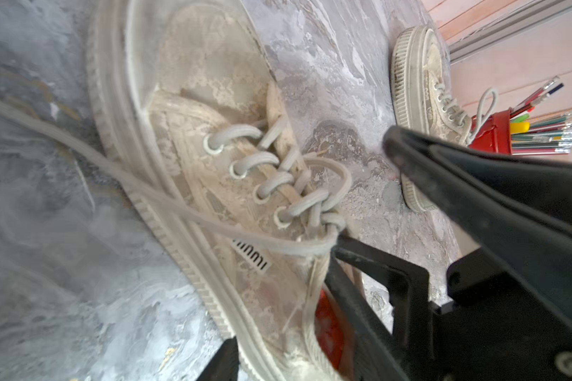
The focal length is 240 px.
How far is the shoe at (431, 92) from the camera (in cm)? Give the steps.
Physical size ≈ 15.4 cm
Edge pixels: (392, 55), (475, 135)
Size in the image = √((475 − 392)² + (135 − 55)²) = 115 px
Depth = focal length × physical size ÷ size in the image = 240 × 15.4 ÷ 115 = 32.1 cm
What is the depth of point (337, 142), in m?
0.256
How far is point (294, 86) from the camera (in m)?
0.216
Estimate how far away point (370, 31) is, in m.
0.317
